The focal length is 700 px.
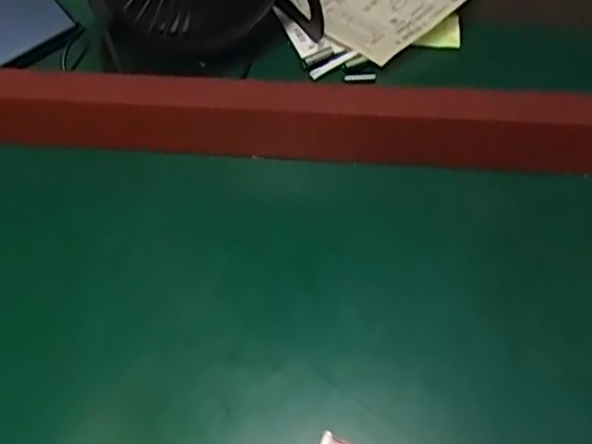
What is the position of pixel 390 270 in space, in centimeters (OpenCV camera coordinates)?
(5.9, 3.0, 43.9)

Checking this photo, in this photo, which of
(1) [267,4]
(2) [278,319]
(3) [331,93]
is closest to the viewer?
(3) [331,93]

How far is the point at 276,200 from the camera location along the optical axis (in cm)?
44.0

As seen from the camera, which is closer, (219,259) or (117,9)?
(117,9)

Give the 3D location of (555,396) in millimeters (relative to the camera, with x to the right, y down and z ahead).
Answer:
(166, 112, 456)

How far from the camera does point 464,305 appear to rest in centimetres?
43.4

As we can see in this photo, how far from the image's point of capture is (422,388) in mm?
495

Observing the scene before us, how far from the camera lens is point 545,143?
0.388m

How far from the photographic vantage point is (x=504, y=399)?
474mm

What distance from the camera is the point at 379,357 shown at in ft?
1.604

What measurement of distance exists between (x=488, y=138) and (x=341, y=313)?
15.8 cm

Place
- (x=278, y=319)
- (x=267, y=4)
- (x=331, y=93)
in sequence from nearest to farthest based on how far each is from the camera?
(x=331, y=93), (x=267, y=4), (x=278, y=319)

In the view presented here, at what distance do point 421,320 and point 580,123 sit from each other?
160mm

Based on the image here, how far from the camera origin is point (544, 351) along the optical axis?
1.421ft

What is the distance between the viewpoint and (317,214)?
1.426 ft

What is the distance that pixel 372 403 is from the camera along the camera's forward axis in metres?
0.512

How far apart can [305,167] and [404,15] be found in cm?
14.0

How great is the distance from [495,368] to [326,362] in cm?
11.5

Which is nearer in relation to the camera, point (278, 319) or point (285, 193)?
point (285, 193)

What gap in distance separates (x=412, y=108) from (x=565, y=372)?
0.637ft

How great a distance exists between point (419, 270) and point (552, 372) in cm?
10.8

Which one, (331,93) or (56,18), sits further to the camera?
(56,18)

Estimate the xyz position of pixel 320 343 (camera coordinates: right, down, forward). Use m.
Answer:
(0.017, 0.086, 0.497)
